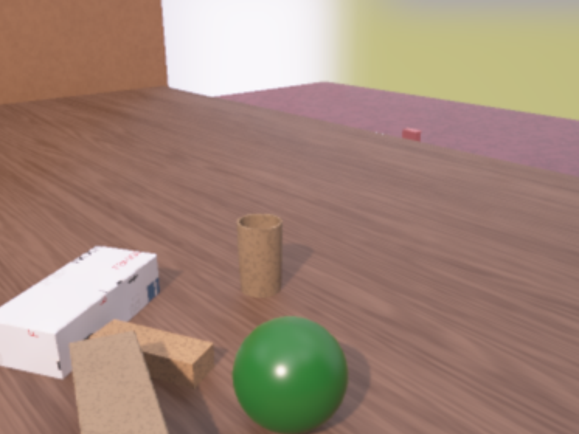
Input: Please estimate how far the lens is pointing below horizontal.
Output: ~20 deg.
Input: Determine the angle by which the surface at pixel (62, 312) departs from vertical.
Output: ~89 deg.
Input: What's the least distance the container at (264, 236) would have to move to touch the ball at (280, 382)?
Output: ~10.6 centimeters.
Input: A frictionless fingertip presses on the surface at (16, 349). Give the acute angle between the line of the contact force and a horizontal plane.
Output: ~0 deg.
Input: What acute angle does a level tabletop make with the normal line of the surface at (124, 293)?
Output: ~0 deg.
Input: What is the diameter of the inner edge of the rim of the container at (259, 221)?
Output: ~2.9 centimeters.
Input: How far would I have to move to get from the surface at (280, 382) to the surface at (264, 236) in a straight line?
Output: ~15.8 centimeters.
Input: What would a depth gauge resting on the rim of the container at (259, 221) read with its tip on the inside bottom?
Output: ~4.8 centimeters.
